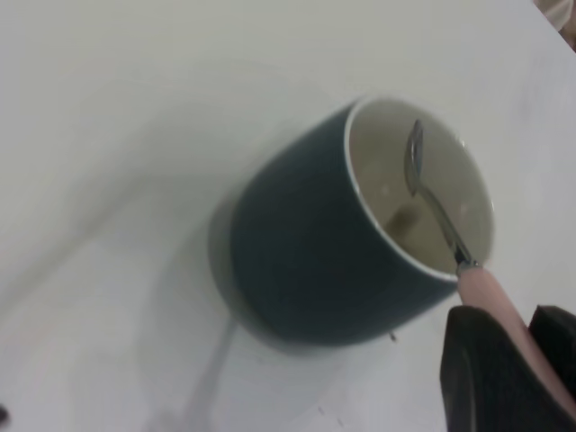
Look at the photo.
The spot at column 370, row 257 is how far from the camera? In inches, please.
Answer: Close to 7.4in.
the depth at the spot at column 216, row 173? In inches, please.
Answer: Its depth is about 10.5in.
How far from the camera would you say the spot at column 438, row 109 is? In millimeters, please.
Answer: Around 407mm.
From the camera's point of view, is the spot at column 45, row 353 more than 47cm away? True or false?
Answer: False
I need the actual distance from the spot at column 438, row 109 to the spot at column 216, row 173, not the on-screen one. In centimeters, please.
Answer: Somewhere around 20.9cm.
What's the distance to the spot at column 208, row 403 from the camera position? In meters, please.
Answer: I'd say 0.218m.
